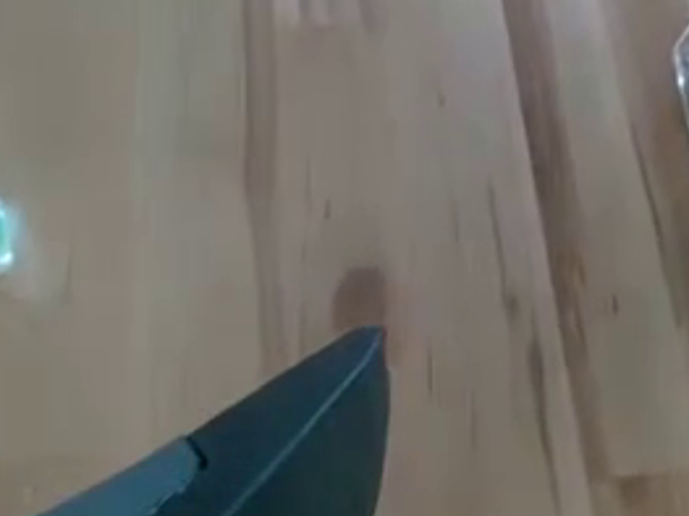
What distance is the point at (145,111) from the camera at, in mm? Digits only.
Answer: 280
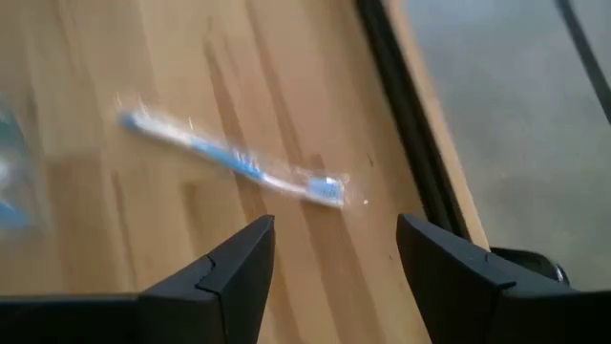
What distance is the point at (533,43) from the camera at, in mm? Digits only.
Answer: 1193
